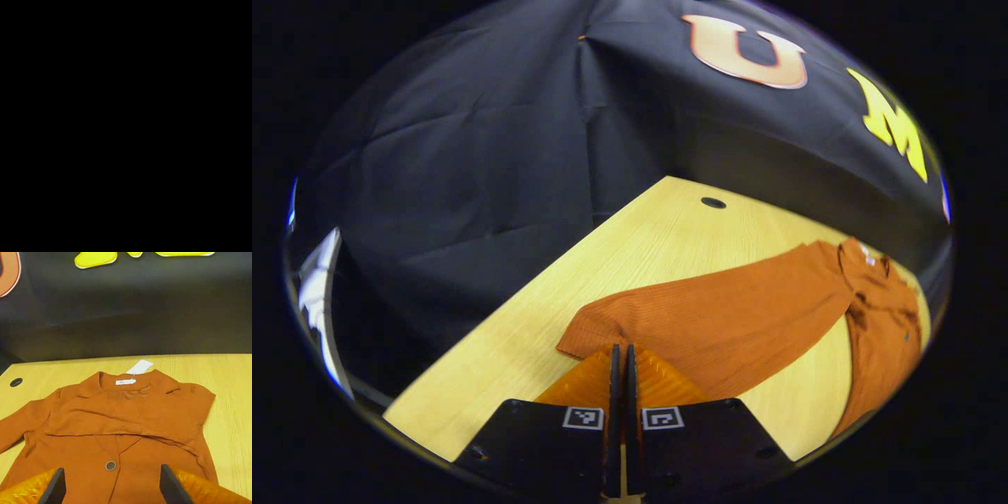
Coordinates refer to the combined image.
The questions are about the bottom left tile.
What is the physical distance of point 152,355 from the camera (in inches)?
26.49

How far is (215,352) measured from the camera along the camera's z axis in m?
0.610

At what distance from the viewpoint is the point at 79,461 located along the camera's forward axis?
355 millimetres

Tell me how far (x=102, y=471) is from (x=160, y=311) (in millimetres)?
467

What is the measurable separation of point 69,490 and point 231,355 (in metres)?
0.638

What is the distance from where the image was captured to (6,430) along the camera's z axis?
45.2 centimetres

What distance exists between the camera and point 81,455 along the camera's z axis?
0.366m

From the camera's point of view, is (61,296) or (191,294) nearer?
(191,294)

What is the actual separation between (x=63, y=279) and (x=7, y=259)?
0.711 ft

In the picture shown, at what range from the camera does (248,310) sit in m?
0.464

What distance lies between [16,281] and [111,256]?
30.6cm

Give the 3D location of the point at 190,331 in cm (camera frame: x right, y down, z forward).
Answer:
(19.2, -15.6, 56.4)

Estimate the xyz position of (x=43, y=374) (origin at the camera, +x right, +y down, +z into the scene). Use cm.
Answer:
(-30.1, -1.9, 69.5)

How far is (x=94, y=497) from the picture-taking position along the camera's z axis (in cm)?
28.1

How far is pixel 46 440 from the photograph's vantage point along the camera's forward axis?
1.349 ft

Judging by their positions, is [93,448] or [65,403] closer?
[93,448]

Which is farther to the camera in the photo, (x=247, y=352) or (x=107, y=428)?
(x=247, y=352)
